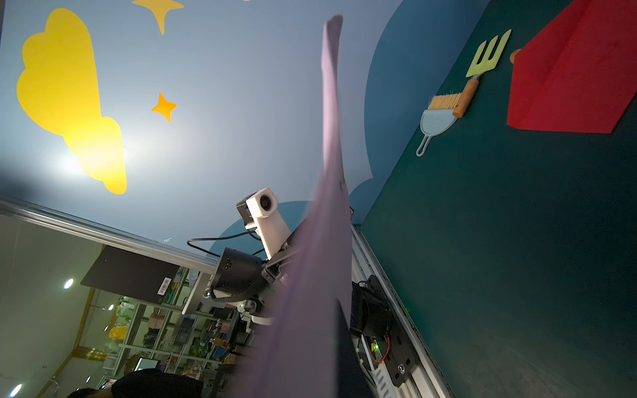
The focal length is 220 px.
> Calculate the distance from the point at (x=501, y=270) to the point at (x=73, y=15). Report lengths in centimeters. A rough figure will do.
Somewhere around 93 centimeters.
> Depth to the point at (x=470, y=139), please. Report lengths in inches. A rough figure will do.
18 inches from the camera.
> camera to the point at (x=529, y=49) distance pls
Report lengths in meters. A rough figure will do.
Maybe 0.37 meters.
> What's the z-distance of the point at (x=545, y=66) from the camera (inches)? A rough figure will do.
The point at (x=545, y=66) sits about 14 inches away.
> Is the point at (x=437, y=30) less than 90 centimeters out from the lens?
Yep
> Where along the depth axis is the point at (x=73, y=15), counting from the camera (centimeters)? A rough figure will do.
About 48 centimeters.
